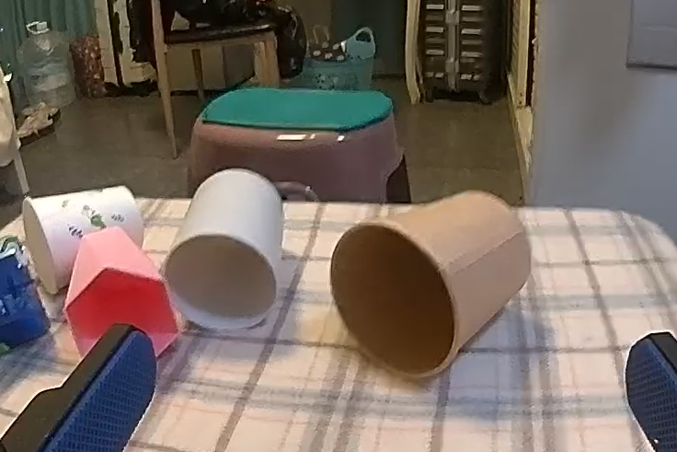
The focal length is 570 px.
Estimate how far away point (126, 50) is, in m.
2.628
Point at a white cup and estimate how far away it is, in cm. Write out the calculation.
Pixel: (222, 261)
Opposite edges: (174, 243), (281, 255)
Apparent span = √((281 − 174)² + (255 − 243)²) = 108 px
Actual span ≈ 6.4 cm
Distance = focal length × actual span / apparent span = 570 × 6.4 / 108 = 33.8 cm
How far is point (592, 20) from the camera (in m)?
1.159
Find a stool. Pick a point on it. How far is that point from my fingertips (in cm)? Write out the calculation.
Where the fingertips would meet: at (398, 323), depth ≈ 12.9 cm
Stool: at (329, 141), depth ≈ 79.9 cm
Forward = object depth − fingertip depth = 79.9 − 12.9 = 67.0 cm
Right of the fingertips ≈ -9.1 cm
Down from the fingertips ≈ -7.3 cm
Total distance = √(forward² + right² + down²) = √(67.0² + (-9.1)² + (-7.3)²) = 68.0 cm
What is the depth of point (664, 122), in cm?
122.5
